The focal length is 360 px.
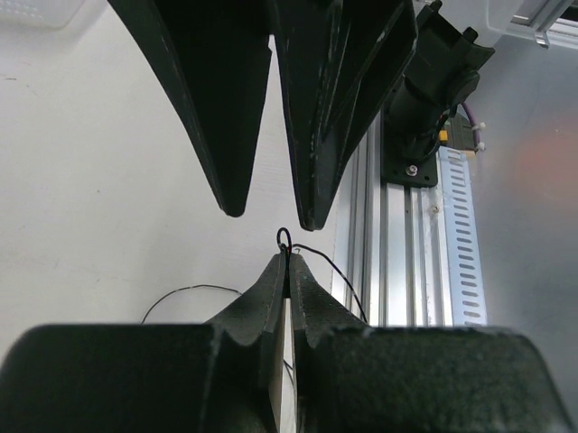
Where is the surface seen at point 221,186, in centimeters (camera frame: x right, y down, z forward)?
(-2.6, -1.3, 13.2)

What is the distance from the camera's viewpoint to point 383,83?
11.9 centimetres

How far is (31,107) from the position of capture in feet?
1.353

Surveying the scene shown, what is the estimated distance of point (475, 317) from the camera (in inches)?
14.67

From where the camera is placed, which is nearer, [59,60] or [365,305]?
[365,305]

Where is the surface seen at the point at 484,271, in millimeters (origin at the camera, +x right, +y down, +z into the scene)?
(220, 56, 399)

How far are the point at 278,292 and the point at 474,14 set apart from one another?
1.149 feet

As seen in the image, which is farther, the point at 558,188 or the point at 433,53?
the point at 558,188

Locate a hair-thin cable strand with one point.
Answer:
[283, 238]

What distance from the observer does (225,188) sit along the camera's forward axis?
134 millimetres

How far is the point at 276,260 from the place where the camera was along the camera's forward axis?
137mm

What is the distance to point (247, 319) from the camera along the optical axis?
82mm

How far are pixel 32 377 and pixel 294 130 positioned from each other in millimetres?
91

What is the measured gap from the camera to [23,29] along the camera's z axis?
465 millimetres

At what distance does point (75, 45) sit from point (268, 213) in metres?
0.352

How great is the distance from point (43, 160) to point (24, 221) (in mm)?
75

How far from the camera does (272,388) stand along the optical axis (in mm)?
60

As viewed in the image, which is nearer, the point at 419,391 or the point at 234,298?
the point at 419,391
